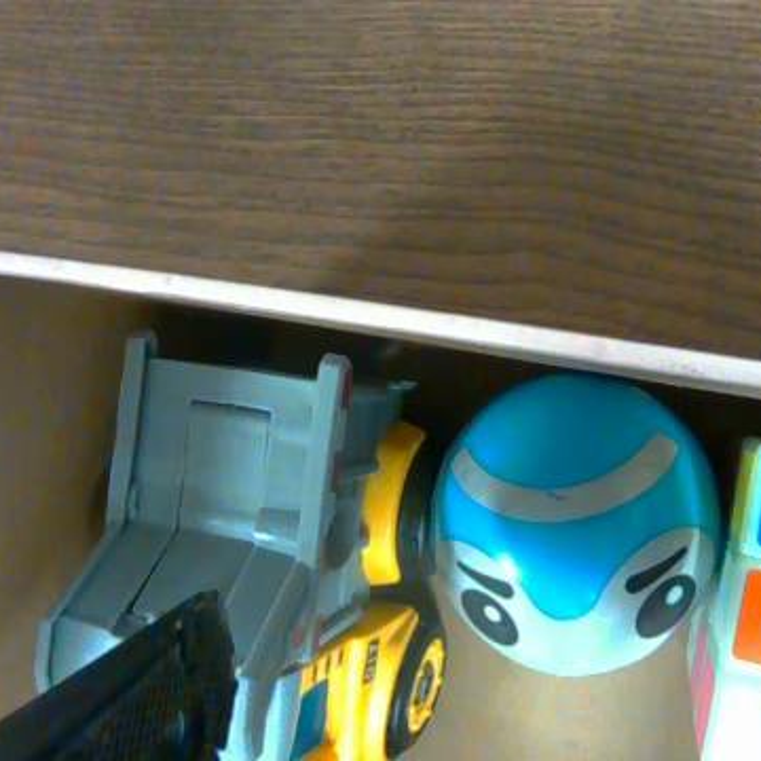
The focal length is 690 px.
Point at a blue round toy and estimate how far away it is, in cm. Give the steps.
Location: (576, 499)
Endpoints: (472, 626), (677, 421)
Size in pixels = sqrt((677 - 472)^2 + (626 - 421)^2) = 290 px
Real size: about 5.4 cm
Depth = focal length * real size / size in pixels = 690 * 5.4 / 290 = 12.8 cm
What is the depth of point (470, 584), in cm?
12.4
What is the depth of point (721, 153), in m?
0.170
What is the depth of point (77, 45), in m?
0.220
